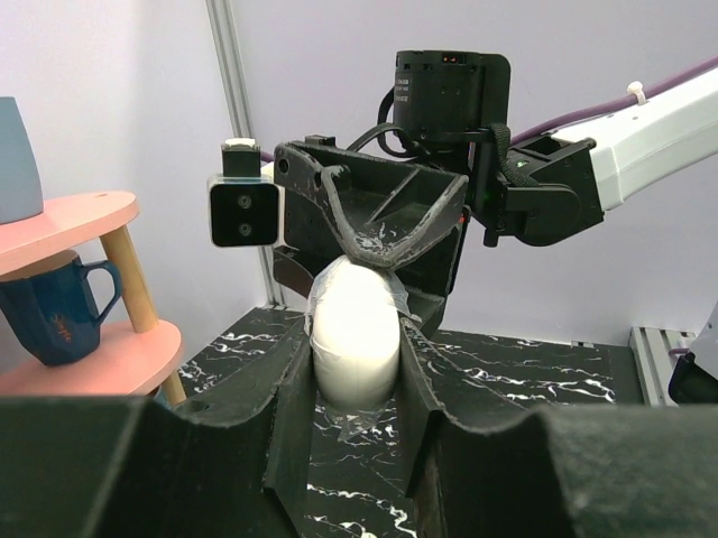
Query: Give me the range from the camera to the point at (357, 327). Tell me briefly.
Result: Roughly 4.7 inches from the viewpoint.
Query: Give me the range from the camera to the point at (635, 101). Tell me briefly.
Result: Roughly 11.9 inches from the viewpoint.
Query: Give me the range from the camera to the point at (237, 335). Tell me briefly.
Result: Roughly 34.5 inches from the viewpoint.
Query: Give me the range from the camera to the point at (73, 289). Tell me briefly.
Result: Roughly 18.0 inches from the viewpoint.
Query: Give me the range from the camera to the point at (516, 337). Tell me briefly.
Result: Roughly 30.5 inches from the viewpoint.
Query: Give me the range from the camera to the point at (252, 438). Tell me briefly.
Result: Roughly 2.7 inches from the viewpoint.
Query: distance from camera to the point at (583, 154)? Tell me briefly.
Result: It's roughly 10.8 inches from the lens.
